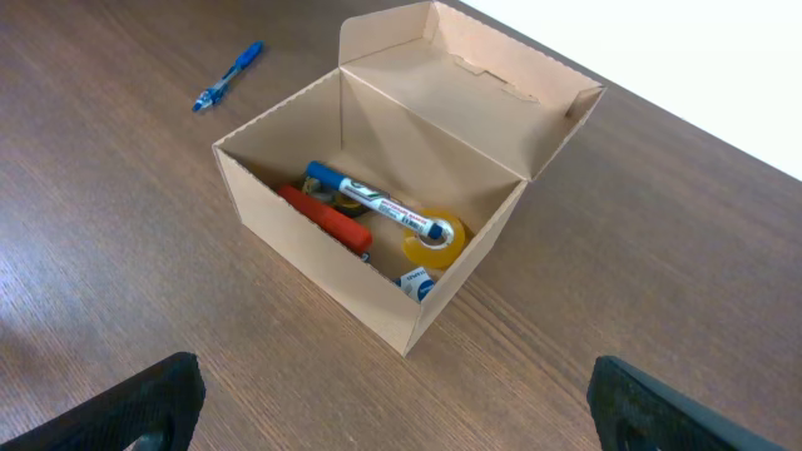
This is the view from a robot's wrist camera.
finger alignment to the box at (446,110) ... Right: 0.040 metres, up: 0.015 metres
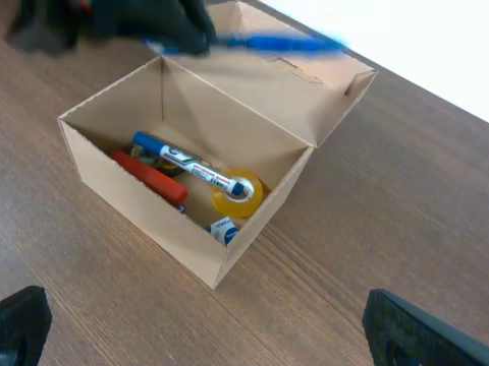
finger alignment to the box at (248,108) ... Right: 0.037 metres, up: 0.003 metres
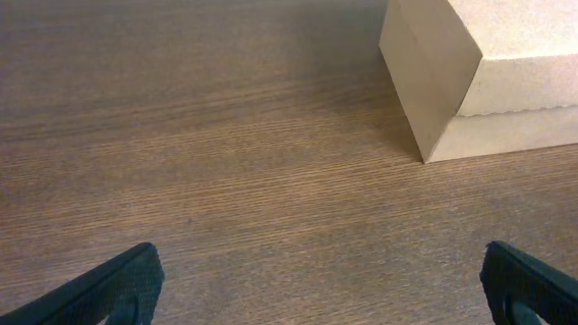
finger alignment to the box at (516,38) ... Right: 0.096 metres, up: 0.047 metres
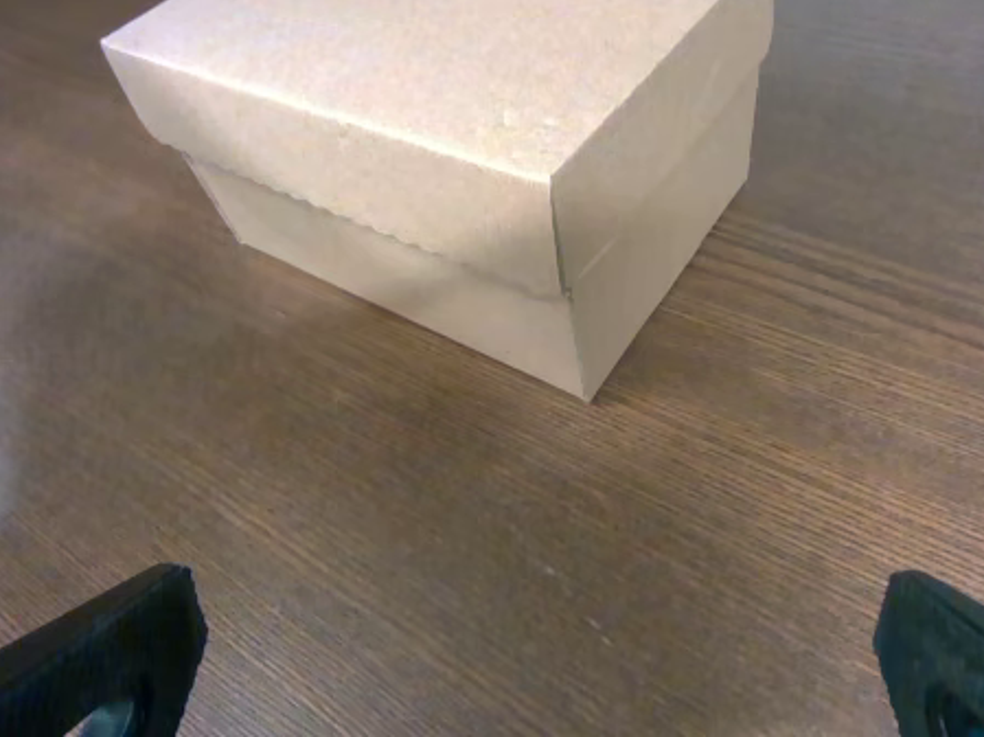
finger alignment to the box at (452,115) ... Left: 0.025 metres, up: 0.046 metres
